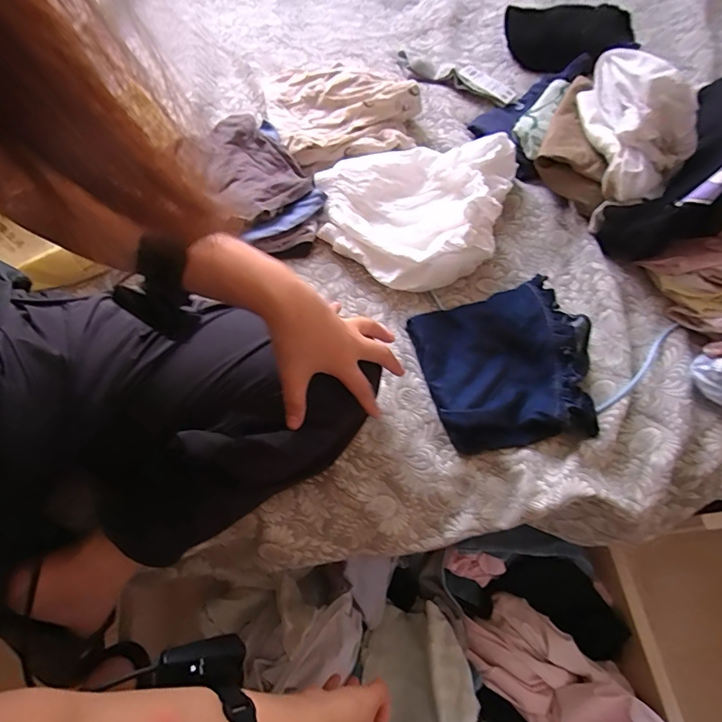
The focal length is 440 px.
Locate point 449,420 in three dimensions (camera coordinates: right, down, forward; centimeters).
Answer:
(10.2, 6.9, 50.5)

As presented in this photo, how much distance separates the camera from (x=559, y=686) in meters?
0.613

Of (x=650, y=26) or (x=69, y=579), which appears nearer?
(x=69, y=579)

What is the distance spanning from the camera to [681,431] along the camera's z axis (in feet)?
1.680

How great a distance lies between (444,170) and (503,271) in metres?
0.174

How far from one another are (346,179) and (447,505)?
46.7cm

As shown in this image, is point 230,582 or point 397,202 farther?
point 230,582

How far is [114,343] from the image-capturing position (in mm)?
449

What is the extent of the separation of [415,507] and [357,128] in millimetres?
590

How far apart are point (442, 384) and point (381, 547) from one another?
0.669 feet

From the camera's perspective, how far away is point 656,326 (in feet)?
1.981

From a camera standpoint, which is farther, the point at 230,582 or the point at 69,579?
the point at 230,582

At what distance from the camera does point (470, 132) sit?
764mm

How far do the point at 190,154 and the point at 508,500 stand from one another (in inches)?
26.11

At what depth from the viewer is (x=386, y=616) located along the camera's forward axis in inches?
27.81

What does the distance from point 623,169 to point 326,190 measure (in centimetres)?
38.5

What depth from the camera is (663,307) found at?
0.621 m

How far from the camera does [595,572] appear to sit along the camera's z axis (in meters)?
0.646

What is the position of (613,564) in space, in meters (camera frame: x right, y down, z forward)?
(0.356, 0.288, 0.621)

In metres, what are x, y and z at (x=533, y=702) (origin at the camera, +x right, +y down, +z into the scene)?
(0.245, 0.488, 0.619)

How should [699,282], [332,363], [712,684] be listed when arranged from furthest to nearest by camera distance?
[712,684] > [699,282] > [332,363]

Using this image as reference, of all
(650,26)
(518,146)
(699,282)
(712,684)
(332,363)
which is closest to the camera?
(332,363)

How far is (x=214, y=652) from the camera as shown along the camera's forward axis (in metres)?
0.363
